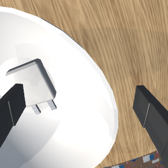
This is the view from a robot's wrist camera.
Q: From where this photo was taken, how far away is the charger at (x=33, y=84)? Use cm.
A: 16.2 centimetres
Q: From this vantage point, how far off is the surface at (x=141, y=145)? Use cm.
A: 25.0 centimetres
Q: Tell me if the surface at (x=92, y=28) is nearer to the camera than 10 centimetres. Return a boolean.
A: false
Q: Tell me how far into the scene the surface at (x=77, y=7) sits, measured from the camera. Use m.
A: 0.147 metres
